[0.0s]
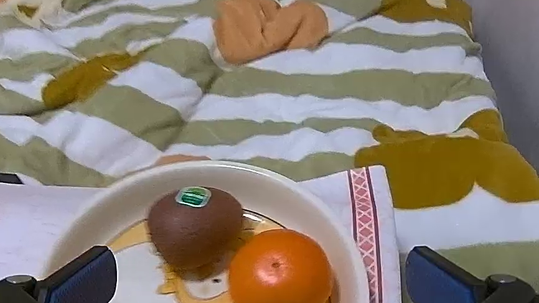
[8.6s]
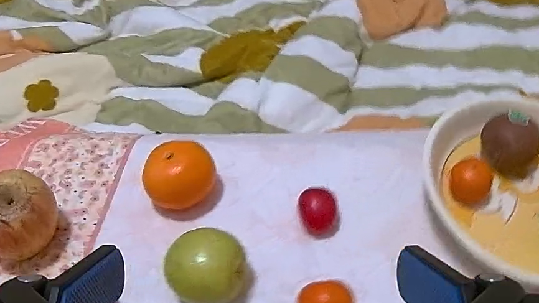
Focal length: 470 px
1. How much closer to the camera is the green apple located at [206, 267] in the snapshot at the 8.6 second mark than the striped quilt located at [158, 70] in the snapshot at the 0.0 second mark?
44.0cm
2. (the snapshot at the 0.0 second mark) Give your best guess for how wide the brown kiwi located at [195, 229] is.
6.1cm
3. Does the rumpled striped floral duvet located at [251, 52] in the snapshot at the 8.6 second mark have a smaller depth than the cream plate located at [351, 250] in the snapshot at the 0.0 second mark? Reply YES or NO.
NO
